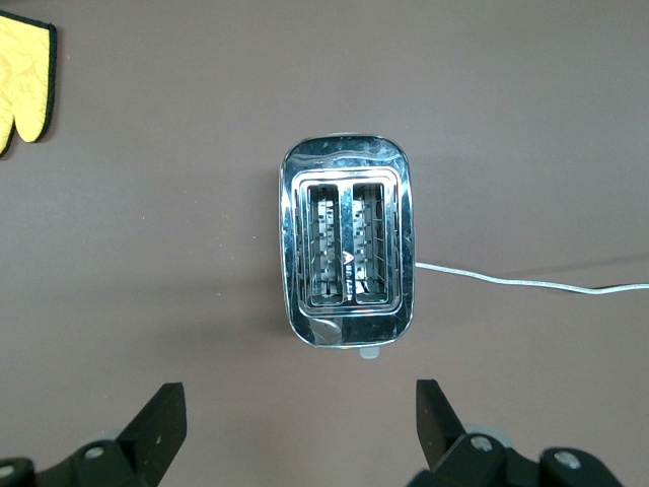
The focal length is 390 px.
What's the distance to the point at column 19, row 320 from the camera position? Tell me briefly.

Its depth is about 640 millimeters.

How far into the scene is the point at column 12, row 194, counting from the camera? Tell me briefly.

Around 624 millimeters.

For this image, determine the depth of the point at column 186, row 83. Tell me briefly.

The point at column 186, row 83 sits about 613 millimeters away.

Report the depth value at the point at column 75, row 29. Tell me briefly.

607 millimeters, roughly.

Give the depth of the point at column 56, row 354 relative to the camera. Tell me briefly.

645 millimeters from the camera.

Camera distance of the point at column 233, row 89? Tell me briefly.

Somewhere near 613 millimeters.

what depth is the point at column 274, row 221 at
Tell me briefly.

Somewhere near 629 millimeters.

